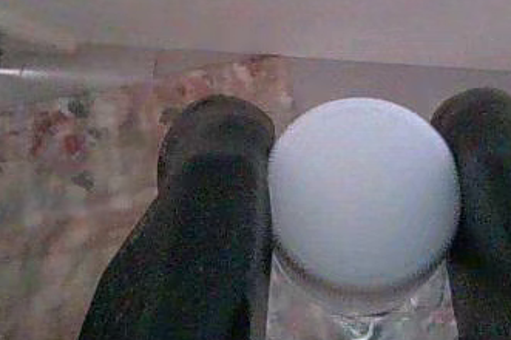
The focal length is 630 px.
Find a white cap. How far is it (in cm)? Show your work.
Location: (362, 173)
Opposite edges: (354, 99), (374, 292)
Size in pixels = sqrt((374 - 354)**2 + (292 - 99)**2) = 194 px
Real size ~ 2.6 cm
Depth = focal length * real size / size in pixels = 630 * 2.6 / 194 = 8.4 cm
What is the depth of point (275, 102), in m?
0.645
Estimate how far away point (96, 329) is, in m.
0.062
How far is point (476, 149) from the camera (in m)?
0.079
